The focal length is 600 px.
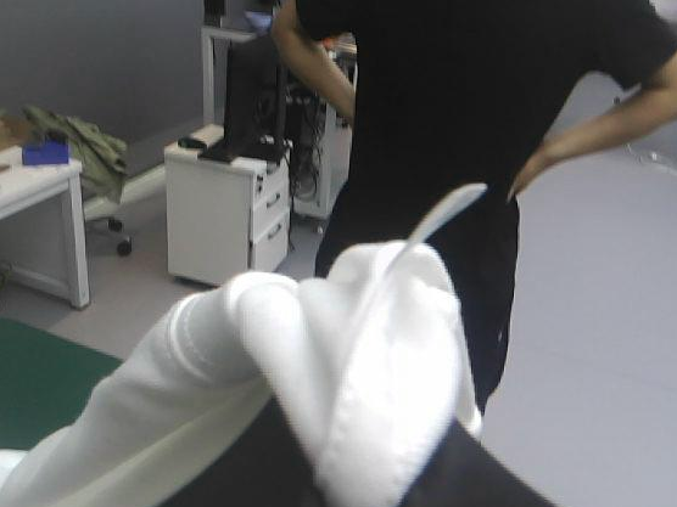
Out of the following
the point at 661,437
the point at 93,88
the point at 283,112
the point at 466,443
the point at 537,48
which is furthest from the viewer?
the point at 93,88

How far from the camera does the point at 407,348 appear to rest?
105mm

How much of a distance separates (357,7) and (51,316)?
77.90 inches

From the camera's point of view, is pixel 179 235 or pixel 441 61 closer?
pixel 441 61

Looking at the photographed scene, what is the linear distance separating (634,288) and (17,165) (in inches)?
112.30

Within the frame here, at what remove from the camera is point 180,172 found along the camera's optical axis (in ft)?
8.256

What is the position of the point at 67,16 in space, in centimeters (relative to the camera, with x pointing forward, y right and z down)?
(295.9, -133.5, -117.3)

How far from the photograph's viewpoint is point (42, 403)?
0.909 metres

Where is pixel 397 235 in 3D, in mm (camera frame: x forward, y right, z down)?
(1142, 113, -35)

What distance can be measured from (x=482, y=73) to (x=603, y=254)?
9.077 ft

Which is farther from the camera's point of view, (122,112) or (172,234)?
(122,112)

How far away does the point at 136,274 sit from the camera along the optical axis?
2.807 m

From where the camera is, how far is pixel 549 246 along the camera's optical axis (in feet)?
11.211

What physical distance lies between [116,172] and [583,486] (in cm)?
224.9

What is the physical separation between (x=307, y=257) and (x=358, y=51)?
2089 mm

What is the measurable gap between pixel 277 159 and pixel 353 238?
4.957ft

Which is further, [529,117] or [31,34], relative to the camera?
[31,34]

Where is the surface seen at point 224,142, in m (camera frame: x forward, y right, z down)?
(2.417, -0.459, -0.448)

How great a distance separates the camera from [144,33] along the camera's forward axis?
11.413ft

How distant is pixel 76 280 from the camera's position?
2491mm

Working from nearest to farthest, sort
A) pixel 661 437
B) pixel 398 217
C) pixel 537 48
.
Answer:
1. pixel 537 48
2. pixel 398 217
3. pixel 661 437

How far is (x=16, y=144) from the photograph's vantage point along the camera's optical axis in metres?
2.373

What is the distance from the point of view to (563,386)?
232.5 cm
